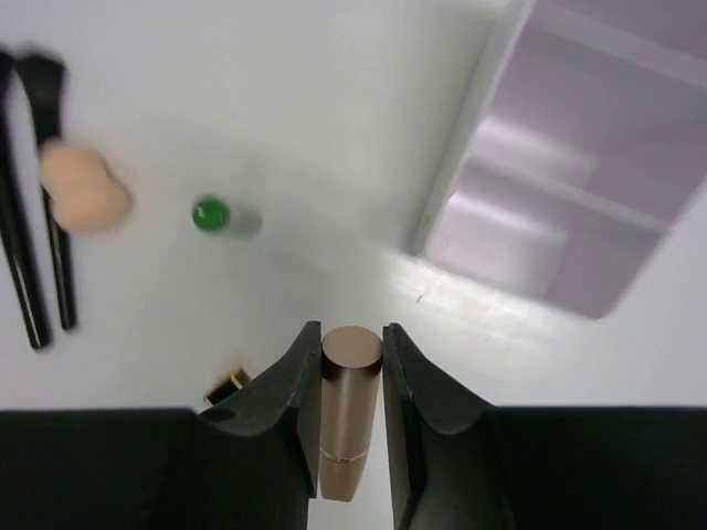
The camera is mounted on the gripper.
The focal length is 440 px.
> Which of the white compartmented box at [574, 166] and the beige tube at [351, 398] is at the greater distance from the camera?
The white compartmented box.
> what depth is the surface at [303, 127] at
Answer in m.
About 0.280 m.
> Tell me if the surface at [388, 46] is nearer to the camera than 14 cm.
No.
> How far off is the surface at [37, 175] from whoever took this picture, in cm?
About 27.9 cm.
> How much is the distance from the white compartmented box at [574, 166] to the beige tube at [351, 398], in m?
About 0.216 m.
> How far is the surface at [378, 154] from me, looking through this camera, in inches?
About 11.0 in.
